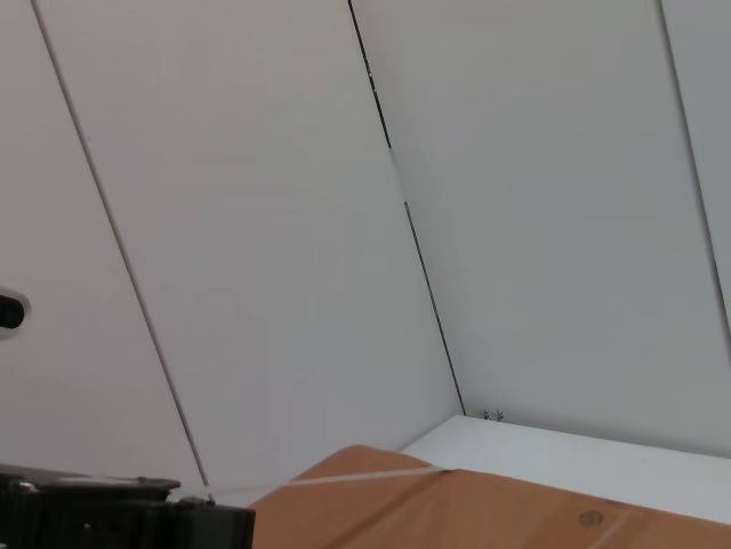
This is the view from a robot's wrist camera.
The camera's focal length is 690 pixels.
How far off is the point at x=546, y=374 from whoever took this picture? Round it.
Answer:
around 0.94 m
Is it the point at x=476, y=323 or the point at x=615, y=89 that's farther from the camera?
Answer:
the point at x=476, y=323
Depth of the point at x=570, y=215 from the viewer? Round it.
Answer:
around 0.82 m
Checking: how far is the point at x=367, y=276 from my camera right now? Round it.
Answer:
around 1.00 m
